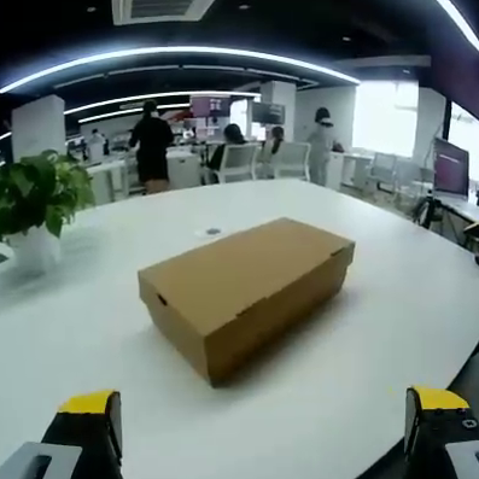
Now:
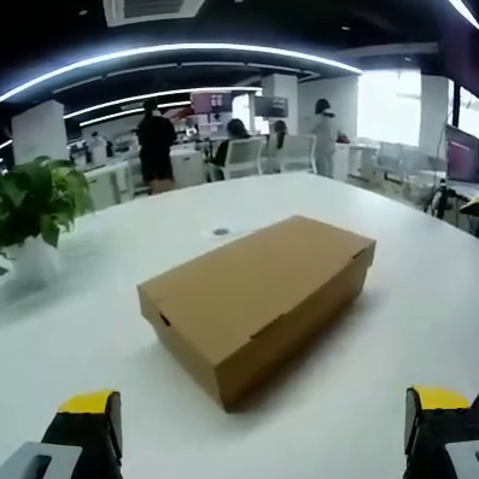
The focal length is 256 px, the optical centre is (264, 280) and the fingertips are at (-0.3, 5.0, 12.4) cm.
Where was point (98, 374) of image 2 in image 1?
[95, 355]
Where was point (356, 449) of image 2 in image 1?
[333, 424]
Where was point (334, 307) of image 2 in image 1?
[313, 300]
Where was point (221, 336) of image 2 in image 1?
[210, 313]
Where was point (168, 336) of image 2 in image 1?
[163, 316]
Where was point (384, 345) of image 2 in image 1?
[361, 337]
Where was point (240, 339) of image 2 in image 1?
[228, 316]
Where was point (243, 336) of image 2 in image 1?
[230, 313]
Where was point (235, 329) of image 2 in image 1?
[224, 308]
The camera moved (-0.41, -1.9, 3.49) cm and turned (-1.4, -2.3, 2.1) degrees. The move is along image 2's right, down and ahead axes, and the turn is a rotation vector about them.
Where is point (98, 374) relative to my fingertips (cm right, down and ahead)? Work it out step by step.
Match in image 1: (95, 355)
Lens distortion: too large to triangulate
Depth ≈ 26.7 cm
Right of the camera ≈ -21.8 cm
Down from the camera ≈ 12.3 cm
Offset = (right, down, depth) - fingertips = (-21.8, 12.3, 26.7) - (-0.3, 5.0, 12.4) = (-21.5, 7.3, 14.3) cm
Would closing now pinch that exact spot? no
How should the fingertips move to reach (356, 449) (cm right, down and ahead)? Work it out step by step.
Match in image 1: (333, 424)
Lens distortion: too large to triangulate
Depth ≈ 19.6 cm
Right of the camera ≈ 9.0 cm
Down from the camera ≈ 16.3 cm
Offset = (right, down, depth) - fingertips = (9.0, 16.3, 19.6) - (-0.3, 5.0, 12.4) = (9.3, 11.3, 7.2) cm
Would closing now pinch that exact spot? no
